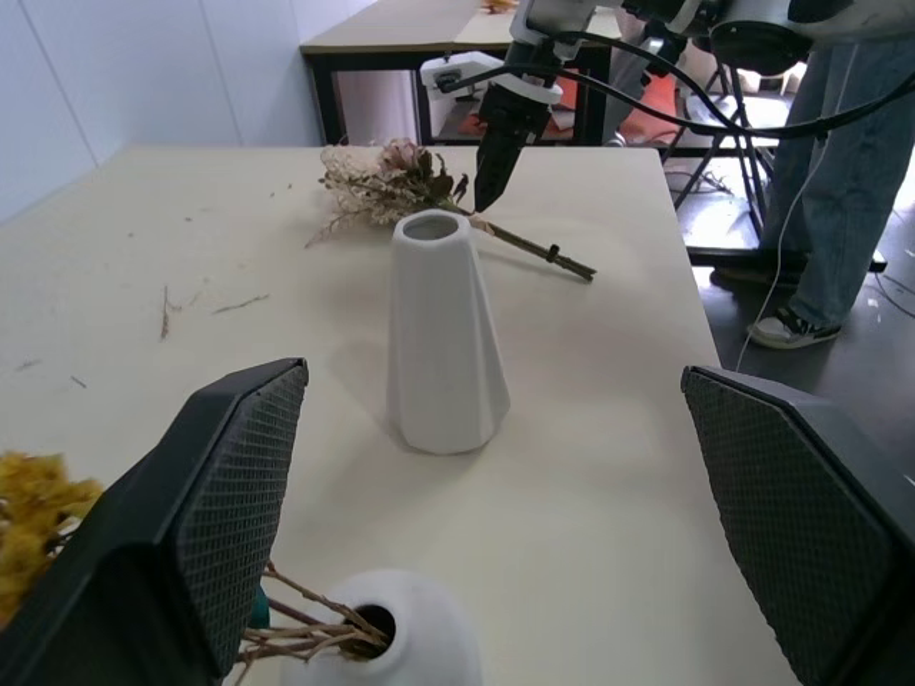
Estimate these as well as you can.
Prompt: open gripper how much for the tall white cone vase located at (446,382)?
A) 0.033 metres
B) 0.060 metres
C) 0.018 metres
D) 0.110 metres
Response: B

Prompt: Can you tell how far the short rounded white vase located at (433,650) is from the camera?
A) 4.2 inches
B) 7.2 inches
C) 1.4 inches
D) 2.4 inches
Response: B

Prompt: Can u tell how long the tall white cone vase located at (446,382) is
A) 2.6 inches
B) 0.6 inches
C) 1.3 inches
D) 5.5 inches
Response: D

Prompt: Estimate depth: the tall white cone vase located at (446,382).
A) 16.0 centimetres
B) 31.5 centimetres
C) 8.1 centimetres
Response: B

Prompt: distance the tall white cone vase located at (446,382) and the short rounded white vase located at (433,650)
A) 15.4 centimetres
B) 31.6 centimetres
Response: A

